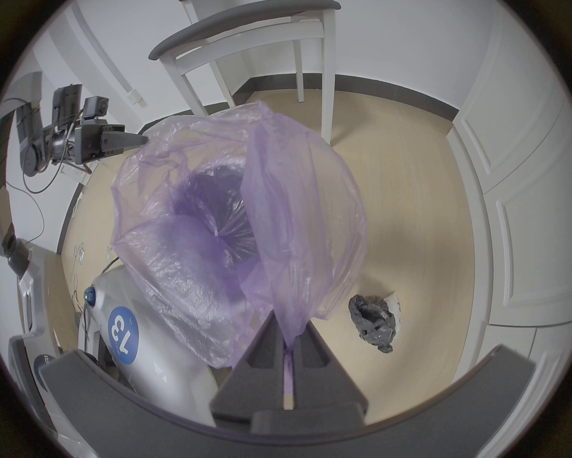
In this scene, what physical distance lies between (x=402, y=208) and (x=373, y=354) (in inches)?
15.99

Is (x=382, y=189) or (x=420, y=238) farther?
(x=382, y=189)

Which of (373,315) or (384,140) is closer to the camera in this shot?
(373,315)

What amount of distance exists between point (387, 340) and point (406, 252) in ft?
0.795

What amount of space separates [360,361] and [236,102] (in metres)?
1.107

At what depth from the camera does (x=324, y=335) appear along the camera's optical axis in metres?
0.323

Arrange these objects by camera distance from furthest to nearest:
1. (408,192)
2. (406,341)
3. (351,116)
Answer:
(351,116)
(408,192)
(406,341)

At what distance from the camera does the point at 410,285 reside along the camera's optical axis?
32.3cm

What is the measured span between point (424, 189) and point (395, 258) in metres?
0.273

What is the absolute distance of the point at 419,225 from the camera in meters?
0.365

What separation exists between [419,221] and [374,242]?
17.4cm

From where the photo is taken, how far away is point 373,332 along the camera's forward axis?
0.713 feet

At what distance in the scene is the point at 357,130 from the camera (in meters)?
0.507

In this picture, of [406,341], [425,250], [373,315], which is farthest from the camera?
[425,250]

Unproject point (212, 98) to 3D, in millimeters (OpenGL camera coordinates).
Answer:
(-352, 630, -561)

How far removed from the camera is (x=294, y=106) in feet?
1.997

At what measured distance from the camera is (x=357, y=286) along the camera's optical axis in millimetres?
347

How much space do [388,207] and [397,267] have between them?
17.3 cm

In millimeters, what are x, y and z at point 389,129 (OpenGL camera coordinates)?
(431, 415, -492)

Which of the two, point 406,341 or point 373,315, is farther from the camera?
point 406,341

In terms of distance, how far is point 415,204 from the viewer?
385 millimetres

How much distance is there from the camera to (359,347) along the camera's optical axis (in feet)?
0.981

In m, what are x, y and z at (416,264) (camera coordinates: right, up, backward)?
(0.354, -0.095, -0.336)
